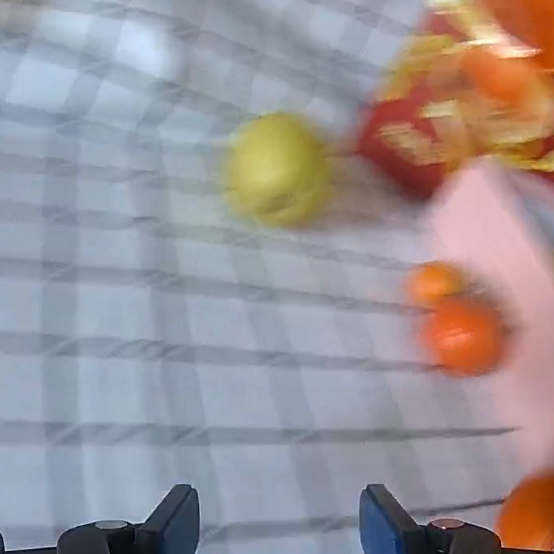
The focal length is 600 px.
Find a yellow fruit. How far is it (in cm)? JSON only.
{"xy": [276, 169], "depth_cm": 28.1}
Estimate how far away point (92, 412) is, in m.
0.21
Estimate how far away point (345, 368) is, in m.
0.27
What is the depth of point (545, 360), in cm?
28.9
